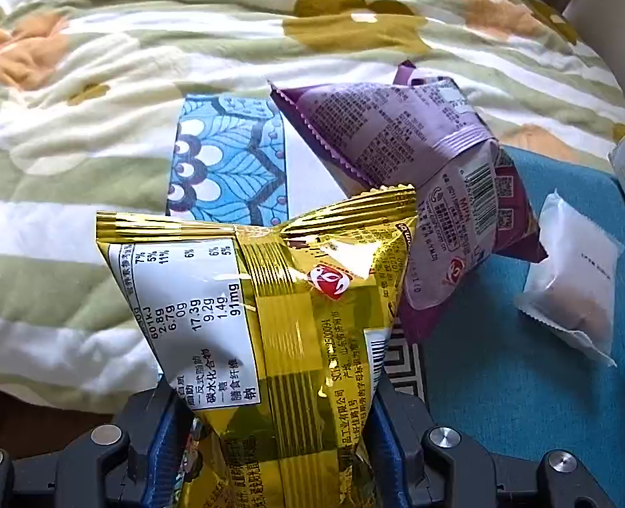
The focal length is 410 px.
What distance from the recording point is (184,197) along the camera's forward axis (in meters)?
0.202

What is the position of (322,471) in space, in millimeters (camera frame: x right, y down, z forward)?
(3, 48, 83)

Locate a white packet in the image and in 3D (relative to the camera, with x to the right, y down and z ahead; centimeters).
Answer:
(575, 274), at (15.3, 1.1, 20.2)

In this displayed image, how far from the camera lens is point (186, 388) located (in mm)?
81

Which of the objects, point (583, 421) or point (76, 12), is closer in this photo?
point (583, 421)

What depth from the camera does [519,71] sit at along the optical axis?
686 millimetres

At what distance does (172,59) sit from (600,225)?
0.542m

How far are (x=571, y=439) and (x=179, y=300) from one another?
0.235 m

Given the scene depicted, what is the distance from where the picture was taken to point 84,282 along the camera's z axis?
367 millimetres

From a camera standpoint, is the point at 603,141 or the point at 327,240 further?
the point at 603,141

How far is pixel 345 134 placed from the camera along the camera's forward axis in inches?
6.51

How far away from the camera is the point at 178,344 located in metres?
0.081

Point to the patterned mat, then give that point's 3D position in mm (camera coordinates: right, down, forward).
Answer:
[230,155], at (-46, -56, 224)

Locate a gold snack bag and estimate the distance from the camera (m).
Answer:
(270, 353), 0.082 m

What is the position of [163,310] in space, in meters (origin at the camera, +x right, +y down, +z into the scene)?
(-0.031, 0.012, 0.081)

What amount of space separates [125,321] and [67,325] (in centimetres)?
6.4

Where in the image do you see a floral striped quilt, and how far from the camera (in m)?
[44, 68], 0.471 m

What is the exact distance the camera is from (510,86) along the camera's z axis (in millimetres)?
635

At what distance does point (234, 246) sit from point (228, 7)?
663 millimetres

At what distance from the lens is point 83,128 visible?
0.428 m

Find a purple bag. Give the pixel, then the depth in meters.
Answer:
(437, 167), 0.154 meters
